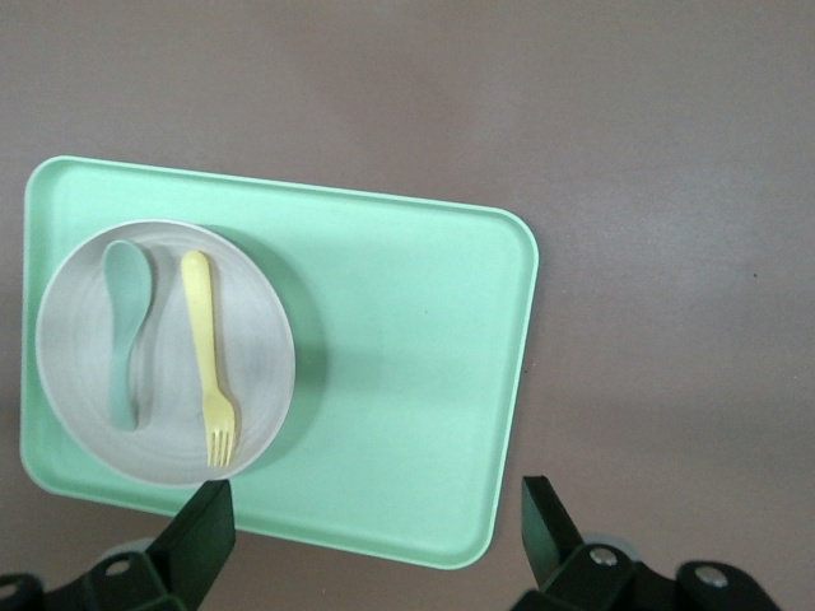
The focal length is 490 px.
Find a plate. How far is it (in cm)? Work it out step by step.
Position in the image: (166, 451)
Opposite edges: (164, 220), (164, 484)
Apparent span = 484 - 220 = 264 px
True span: about 19.9 cm
Depth = focal length * true span / apparent span = 490 * 19.9 / 264 = 36.9 cm
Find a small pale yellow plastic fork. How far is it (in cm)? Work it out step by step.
Position in the image: (219, 413)
Opposite edges: (195, 251), (225, 464)
Apparent span = sqrt((225 - 195)^2 + (464 - 251)^2) = 215 px
True span: about 16.0 cm
Depth = focal length * true span / apparent span = 490 * 16.0 / 215 = 36.5 cm
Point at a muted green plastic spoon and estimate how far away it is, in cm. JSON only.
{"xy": [129, 276], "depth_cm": 36.4}
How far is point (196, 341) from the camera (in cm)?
36.3
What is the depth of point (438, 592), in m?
0.378
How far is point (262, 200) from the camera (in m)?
0.354
